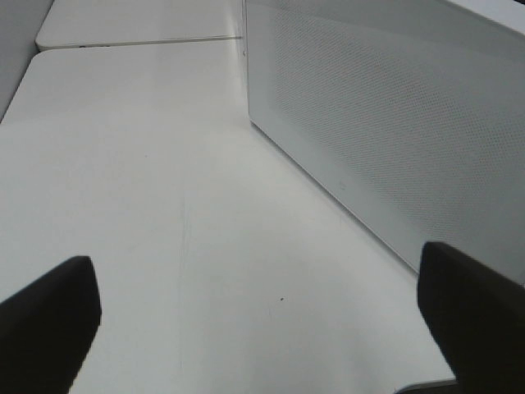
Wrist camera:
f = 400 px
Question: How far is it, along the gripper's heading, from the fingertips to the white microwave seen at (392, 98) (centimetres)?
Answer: 21.6 cm

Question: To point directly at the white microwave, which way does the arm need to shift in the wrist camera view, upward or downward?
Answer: Up

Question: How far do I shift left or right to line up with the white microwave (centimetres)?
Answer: Right 10.6 cm

